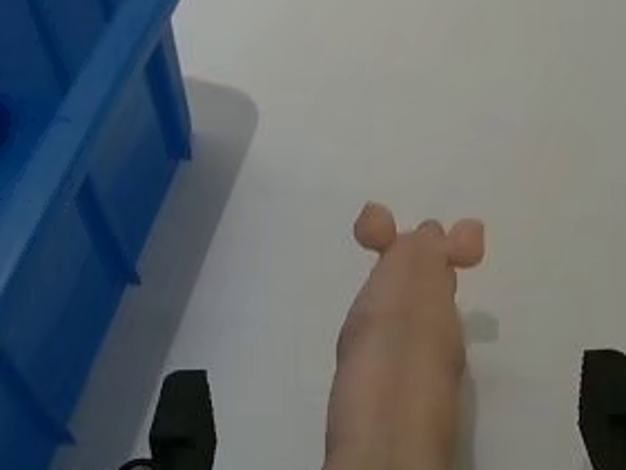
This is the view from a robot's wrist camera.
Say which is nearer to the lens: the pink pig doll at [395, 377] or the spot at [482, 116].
Between the pink pig doll at [395, 377] and the spot at [482, 116], the one that comes first in depth is the pink pig doll at [395, 377].
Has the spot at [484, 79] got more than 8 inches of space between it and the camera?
yes
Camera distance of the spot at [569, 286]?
The picture puts the spot at [569, 286] at a depth of 9.8 inches.
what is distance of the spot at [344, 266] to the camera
Measured from the camera, the spot at [344, 266] is 10.1 inches away.
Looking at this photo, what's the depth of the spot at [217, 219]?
The scene depth at the spot at [217, 219] is 10.5 inches.
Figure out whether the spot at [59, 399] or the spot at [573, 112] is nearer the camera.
Between the spot at [573, 112] and the spot at [59, 399], the lens is nearest to the spot at [59, 399].
